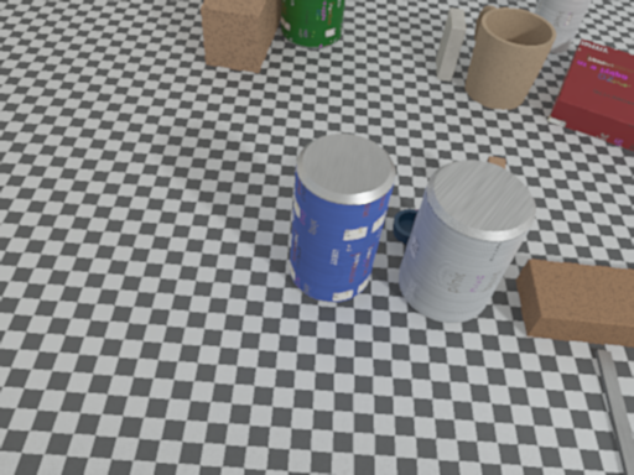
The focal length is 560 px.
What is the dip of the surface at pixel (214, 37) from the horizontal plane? 90 deg
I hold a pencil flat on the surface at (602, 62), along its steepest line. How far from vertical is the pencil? 90 deg
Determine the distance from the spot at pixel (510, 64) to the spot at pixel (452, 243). 0.291 m
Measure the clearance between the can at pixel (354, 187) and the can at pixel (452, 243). 0.023 m
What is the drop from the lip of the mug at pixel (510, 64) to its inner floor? 0.076 m
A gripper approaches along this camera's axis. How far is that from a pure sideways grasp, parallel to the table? 51 deg
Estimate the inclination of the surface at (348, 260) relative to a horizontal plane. 90 deg
